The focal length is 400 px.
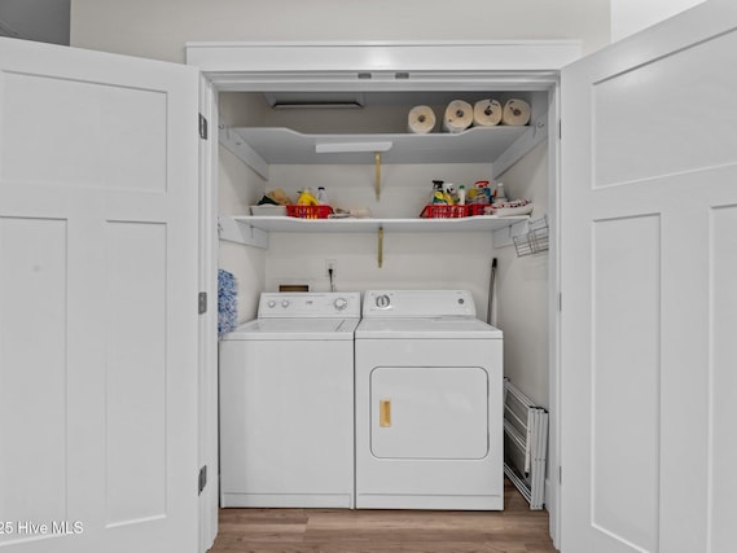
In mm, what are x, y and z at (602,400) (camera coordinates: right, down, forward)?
(837, 444, 1387)

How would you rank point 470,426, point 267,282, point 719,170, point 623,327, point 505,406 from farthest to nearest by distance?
point 267,282 > point 505,406 > point 470,426 > point 623,327 > point 719,170

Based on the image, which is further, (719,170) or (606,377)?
(606,377)

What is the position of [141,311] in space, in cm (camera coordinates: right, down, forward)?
(-81, 13, 144)

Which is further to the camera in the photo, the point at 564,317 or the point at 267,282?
the point at 267,282

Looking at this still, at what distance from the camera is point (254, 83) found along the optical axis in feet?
5.44

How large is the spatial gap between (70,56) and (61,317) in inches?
34.9

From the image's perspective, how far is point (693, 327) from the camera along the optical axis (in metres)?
1.15

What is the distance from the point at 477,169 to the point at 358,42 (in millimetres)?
1355

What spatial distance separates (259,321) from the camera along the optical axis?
2336mm

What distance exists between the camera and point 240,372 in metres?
1.88

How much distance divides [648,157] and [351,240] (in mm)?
1759

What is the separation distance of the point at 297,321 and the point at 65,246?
4.05ft

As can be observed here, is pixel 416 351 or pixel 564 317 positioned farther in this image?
pixel 416 351

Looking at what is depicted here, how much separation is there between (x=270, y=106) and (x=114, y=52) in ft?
3.74

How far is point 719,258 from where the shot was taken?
1.09 metres

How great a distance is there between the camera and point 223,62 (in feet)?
5.19

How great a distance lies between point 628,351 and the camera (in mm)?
1307

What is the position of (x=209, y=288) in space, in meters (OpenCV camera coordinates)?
(-0.65, 0.05, 1.63)

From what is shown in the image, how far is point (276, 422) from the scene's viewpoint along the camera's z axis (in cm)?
186

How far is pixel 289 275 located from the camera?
106 inches

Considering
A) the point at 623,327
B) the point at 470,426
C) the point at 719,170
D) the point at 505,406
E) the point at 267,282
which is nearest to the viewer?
the point at 719,170

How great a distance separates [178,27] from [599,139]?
5.52 feet
